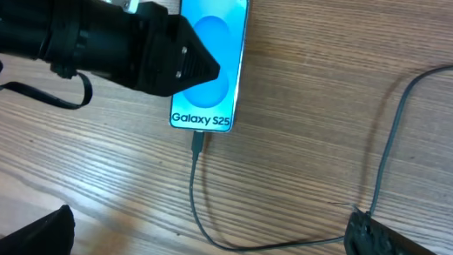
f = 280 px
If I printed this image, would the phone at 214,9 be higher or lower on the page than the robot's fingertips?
Higher.
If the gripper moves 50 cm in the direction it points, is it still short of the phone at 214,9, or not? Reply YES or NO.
NO.
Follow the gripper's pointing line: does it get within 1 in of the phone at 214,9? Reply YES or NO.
NO.
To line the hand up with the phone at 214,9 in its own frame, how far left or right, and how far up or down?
Right 0.2 cm, up 5.6 cm.
